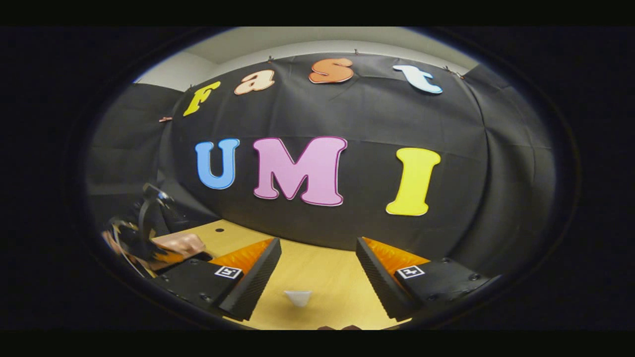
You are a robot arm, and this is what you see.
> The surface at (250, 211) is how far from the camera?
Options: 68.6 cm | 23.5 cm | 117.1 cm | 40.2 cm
68.6 cm
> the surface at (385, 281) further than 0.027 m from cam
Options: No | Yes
Yes
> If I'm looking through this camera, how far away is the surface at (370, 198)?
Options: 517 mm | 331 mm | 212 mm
517 mm
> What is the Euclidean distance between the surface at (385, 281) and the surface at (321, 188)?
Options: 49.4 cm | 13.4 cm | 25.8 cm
49.4 cm
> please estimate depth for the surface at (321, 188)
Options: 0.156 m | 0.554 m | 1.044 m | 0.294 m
0.554 m
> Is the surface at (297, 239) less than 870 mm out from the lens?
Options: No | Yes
Yes
